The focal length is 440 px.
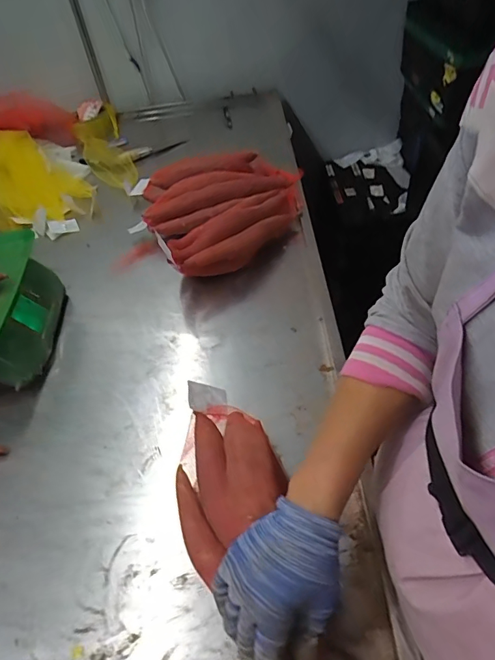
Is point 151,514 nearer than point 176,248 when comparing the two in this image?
Yes

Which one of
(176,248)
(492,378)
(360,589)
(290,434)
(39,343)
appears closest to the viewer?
(492,378)

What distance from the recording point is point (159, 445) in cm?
56.6

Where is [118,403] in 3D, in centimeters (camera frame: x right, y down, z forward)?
(-18.1, 10.3, 61.5)

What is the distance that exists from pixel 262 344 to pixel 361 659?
389 millimetres

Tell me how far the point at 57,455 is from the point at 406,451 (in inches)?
16.90

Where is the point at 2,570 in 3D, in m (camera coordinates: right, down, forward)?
(-0.266, 0.262, 0.478)

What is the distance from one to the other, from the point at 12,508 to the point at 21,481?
34mm

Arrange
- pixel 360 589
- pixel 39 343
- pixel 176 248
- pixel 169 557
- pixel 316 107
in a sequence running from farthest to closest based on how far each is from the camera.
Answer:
pixel 316 107
pixel 176 248
pixel 39 343
pixel 169 557
pixel 360 589

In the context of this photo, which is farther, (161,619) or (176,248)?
(176,248)

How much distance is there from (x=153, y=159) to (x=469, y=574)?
3.597 feet

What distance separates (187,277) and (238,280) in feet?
0.292

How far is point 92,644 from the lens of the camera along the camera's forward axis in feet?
1.393

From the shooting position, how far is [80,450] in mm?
572

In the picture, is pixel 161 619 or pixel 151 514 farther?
pixel 151 514

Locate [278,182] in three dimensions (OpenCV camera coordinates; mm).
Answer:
(62, -295, 880)

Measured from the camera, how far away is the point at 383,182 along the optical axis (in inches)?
52.85

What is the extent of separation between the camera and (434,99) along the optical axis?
3.507 ft

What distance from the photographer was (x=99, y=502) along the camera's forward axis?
520mm

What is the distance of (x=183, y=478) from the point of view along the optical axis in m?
0.490

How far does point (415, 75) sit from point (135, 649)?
1.341m

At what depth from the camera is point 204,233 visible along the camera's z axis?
74.8 centimetres

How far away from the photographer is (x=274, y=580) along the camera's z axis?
12.65 inches
